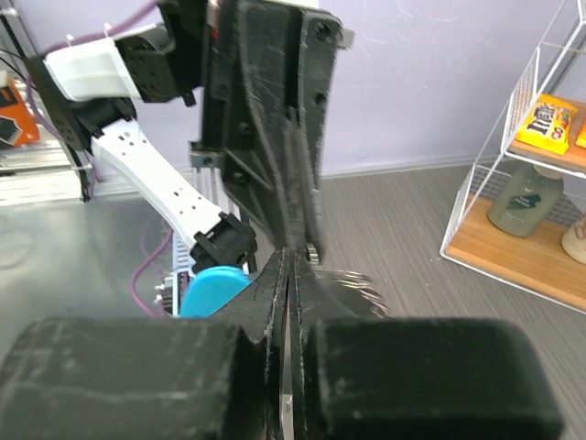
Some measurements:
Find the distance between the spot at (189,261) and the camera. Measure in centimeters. Roughly 62.3 centimeters.
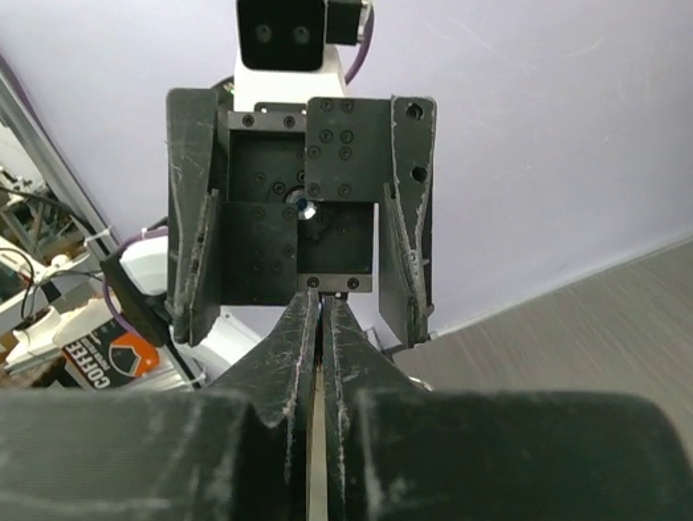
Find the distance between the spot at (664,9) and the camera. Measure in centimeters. Roughly 67.3 centimeters.
